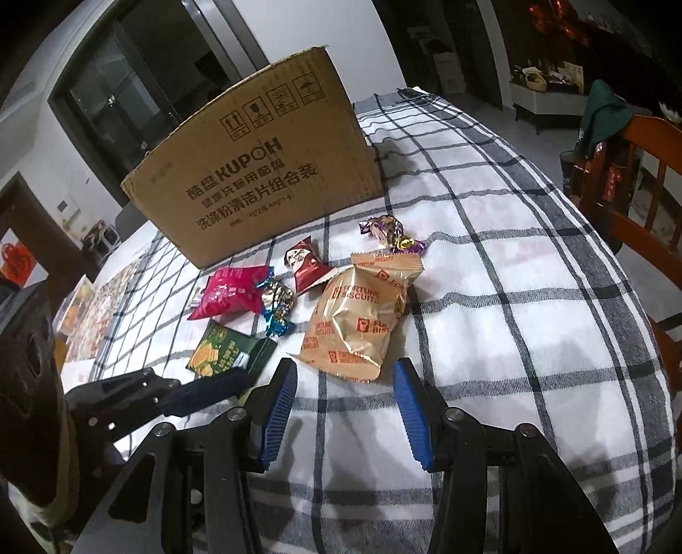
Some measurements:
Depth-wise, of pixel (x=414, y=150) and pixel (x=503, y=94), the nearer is pixel (x=414, y=150).
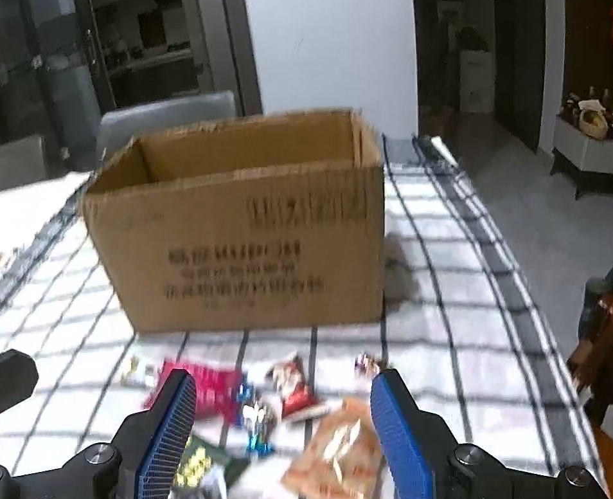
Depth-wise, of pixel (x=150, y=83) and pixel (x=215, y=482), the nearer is pixel (x=215, y=482).
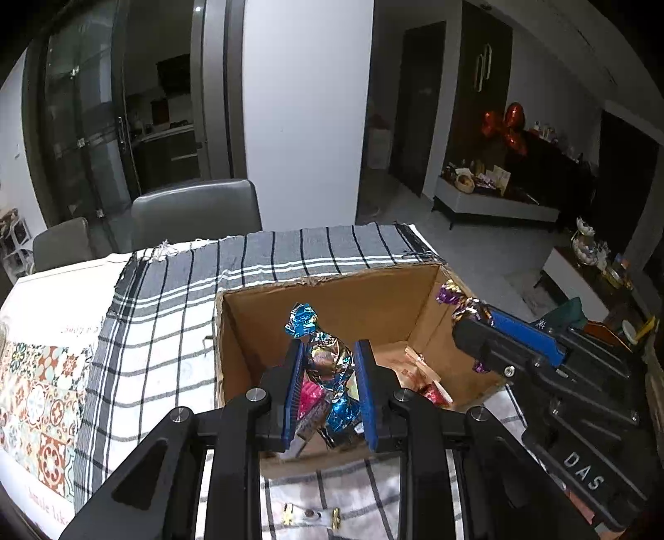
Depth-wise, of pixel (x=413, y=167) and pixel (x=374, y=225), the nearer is pixel (x=374, y=225).
